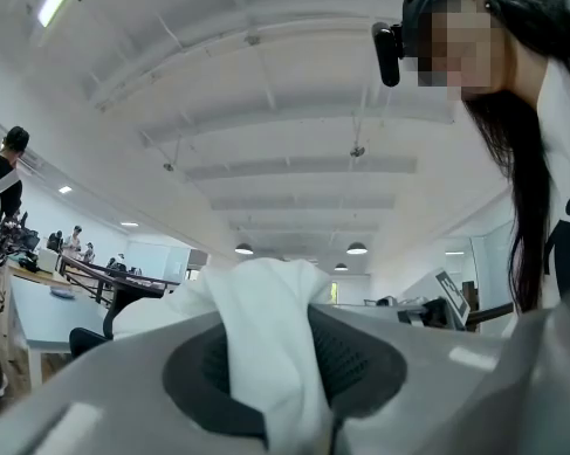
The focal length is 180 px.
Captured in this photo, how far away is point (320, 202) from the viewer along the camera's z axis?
15.916 feet

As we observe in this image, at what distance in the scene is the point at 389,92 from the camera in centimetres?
175.6

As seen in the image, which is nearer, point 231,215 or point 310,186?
point 310,186

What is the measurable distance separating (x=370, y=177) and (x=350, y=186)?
1.829 ft

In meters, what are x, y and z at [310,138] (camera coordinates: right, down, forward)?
(0.461, -1.553, 2.861)

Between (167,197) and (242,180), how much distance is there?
1984 millimetres

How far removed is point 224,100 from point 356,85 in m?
1.896

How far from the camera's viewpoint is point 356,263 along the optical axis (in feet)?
23.551

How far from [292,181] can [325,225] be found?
2.415 m

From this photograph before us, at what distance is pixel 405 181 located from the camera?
12.124 feet

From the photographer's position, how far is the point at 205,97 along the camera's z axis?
208.4 cm

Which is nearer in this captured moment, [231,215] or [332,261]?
[231,215]

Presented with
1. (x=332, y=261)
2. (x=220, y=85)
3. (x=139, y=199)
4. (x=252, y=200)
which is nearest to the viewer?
(x=220, y=85)

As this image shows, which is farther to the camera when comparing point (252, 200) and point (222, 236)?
point (222, 236)

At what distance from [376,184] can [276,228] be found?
3433mm

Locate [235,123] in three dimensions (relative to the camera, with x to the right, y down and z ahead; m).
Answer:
(-0.782, -1.668, 2.496)

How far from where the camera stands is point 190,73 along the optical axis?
165.7cm

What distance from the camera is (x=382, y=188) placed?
4.085 metres

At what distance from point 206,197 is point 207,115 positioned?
3034 mm

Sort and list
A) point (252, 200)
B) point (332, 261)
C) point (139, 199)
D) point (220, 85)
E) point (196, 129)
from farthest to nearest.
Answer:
1. point (332, 261)
2. point (252, 200)
3. point (139, 199)
4. point (196, 129)
5. point (220, 85)

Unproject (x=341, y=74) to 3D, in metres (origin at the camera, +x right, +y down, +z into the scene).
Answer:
(0.739, -1.940, 1.748)

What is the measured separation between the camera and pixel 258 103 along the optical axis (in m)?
2.253

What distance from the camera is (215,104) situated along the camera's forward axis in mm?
2230
